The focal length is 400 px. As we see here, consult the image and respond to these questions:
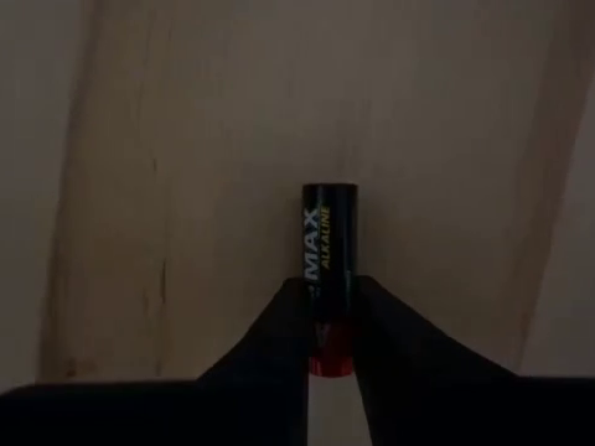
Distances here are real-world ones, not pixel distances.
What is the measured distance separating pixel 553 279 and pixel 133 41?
0.456 ft

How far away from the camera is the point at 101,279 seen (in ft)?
0.370

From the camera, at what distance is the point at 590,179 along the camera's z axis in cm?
11.8

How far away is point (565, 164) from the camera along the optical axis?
0.118 m

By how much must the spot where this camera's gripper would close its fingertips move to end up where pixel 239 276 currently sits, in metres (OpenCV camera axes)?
(-0.026, -0.005, 0.006)

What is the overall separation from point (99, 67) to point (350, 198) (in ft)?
0.251

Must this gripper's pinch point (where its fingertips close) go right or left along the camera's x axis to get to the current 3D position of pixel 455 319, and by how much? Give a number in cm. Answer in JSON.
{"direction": "right", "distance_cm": 3.8}

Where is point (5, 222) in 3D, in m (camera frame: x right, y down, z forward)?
(-0.081, 0.000, 0.110)

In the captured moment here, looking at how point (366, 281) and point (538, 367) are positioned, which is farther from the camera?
point (538, 367)

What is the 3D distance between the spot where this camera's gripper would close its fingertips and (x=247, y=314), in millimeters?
26

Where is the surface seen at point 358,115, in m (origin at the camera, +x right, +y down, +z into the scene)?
(0.017, -0.030, 0.113)

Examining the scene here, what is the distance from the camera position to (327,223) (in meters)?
0.100

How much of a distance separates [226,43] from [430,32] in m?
0.057

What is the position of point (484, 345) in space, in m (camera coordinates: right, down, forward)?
(0.056, 0.037, 0.121)

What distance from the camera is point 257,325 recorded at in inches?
3.01

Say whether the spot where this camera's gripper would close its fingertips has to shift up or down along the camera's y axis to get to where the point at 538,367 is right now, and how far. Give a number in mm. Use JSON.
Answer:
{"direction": "down", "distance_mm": 24}

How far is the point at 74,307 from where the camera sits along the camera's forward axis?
113mm

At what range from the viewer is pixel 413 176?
4.55 inches

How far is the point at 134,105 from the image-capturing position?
0.110 meters

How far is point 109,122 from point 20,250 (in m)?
0.044

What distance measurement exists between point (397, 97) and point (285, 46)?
3.4cm

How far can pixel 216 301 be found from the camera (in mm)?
115
